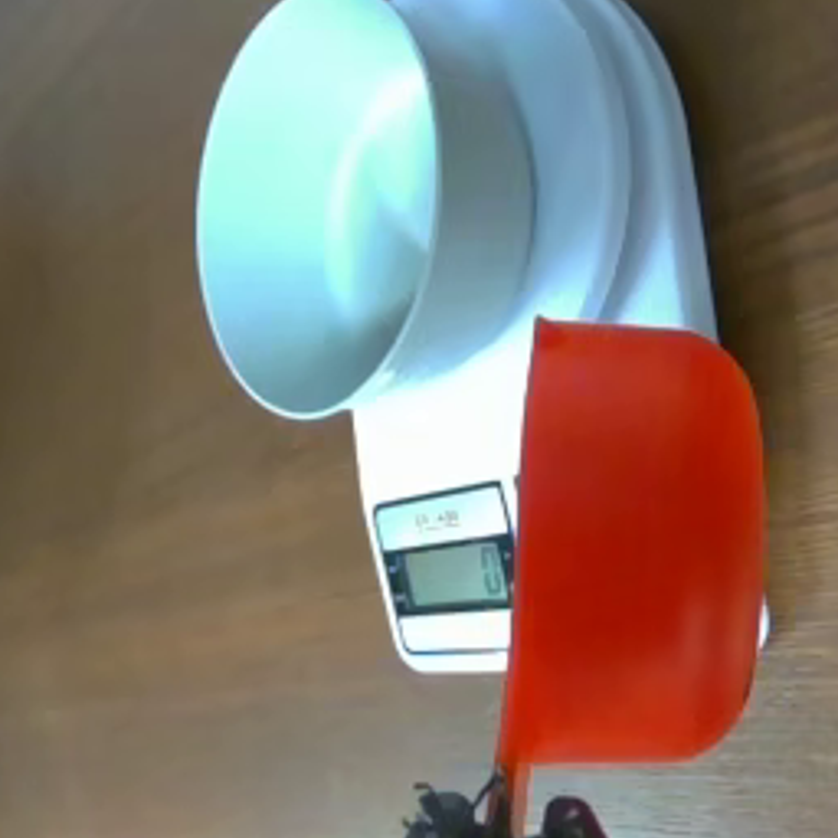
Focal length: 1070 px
(1) Please tell me whether the scale or the red plastic scoop is farther from the camera.
Solution: scale
(2) Now find how far the red plastic scoop at x=639, y=456 is from the scale at x=522, y=18. Use cm. Just the number.
Solution: 24
(3) Before I go further, how long is the red plastic scoop? Use cm. Just the number.
Solution: 4
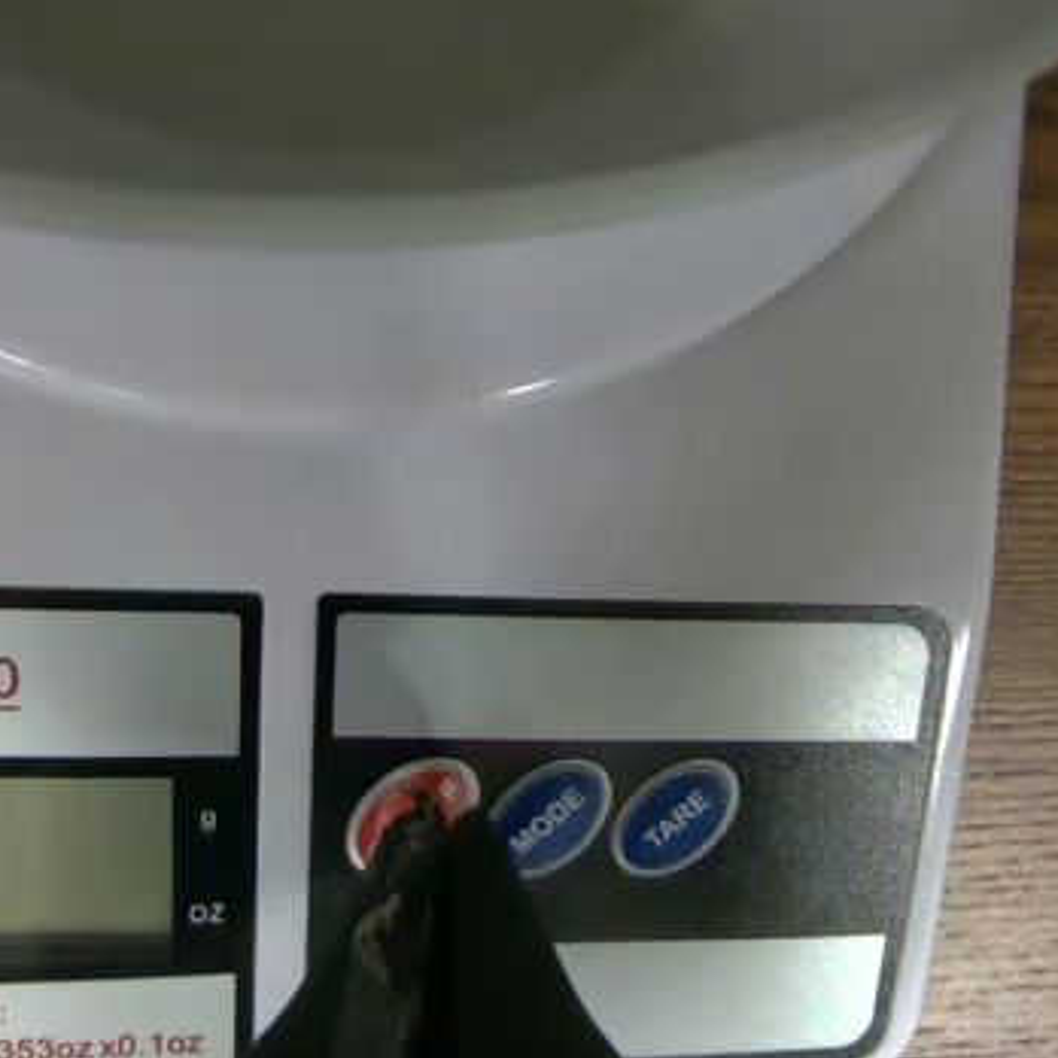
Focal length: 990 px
(4) Now find how far the scale at x=4, y=643 is from the blue TARE button at x=679, y=816. Use cm. Just the number.
Solution: 7
